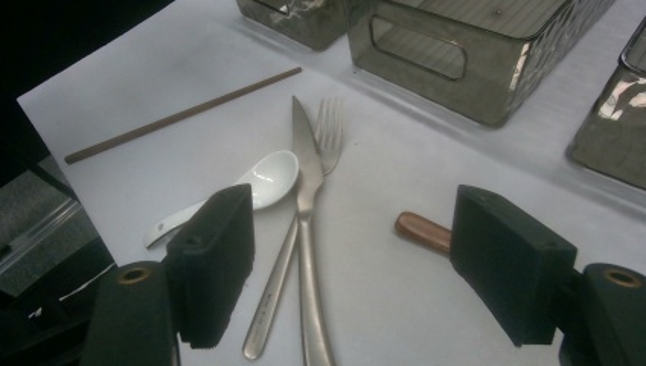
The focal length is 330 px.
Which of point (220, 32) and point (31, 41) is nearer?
point (220, 32)

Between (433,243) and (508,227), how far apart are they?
0.138m

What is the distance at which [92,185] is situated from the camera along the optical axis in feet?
0.995

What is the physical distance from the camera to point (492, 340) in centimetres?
17.6

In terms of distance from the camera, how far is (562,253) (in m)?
0.064

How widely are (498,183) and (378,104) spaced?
4.58 inches

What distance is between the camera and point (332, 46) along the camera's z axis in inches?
13.50

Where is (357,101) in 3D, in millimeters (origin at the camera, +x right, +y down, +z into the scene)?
(30, -72, 293)

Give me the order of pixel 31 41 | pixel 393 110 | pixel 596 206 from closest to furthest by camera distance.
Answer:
pixel 596 206 < pixel 393 110 < pixel 31 41

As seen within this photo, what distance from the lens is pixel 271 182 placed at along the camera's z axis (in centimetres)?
24.5

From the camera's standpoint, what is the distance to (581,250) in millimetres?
191

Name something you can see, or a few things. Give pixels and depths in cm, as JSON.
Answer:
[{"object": "knife", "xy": [305, 199], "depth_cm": 24.1}, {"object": "wooden handle", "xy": [421, 231], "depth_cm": 20.9}]

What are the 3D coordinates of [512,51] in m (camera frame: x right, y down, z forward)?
(0.112, -0.078, 0.194)

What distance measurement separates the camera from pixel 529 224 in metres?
0.073

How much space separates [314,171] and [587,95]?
213 mm

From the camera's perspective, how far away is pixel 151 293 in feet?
0.200

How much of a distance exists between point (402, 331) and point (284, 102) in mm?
218

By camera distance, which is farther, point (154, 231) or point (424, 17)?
point (154, 231)
